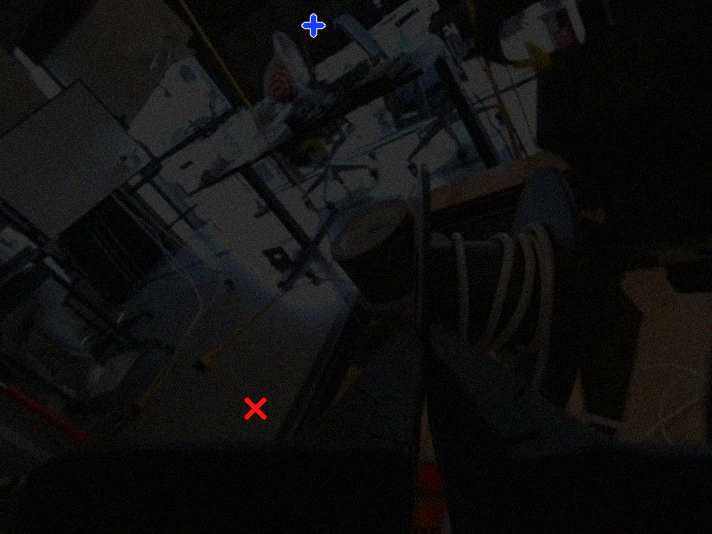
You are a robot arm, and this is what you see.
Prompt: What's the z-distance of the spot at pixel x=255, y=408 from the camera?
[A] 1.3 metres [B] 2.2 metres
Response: B

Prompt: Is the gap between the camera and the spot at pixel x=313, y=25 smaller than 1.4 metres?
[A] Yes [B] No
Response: B

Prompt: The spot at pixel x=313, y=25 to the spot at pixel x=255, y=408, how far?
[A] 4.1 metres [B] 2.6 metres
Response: B

